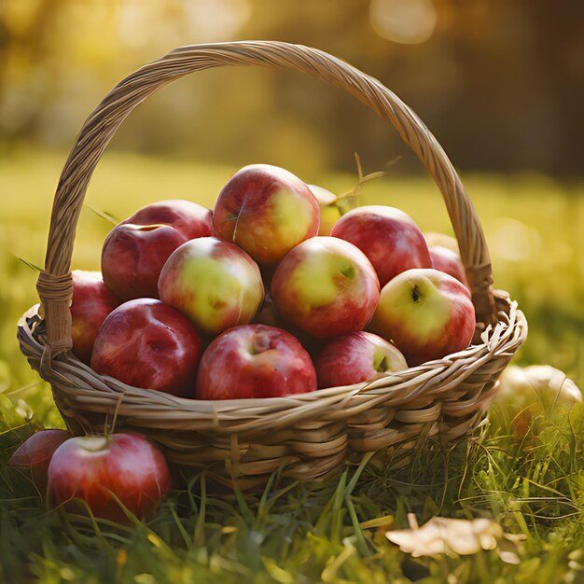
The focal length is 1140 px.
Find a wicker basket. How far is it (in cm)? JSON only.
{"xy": [290, 418], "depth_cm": 70.1}
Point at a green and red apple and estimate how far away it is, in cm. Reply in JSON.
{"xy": [326, 287], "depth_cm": 79.1}
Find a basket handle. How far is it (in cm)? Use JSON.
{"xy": [242, 56], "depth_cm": 77.4}
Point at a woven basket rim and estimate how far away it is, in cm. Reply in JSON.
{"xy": [291, 403], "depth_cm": 70.8}
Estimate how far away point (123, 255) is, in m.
0.839
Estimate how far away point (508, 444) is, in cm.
86.3
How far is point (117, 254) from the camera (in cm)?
84.0
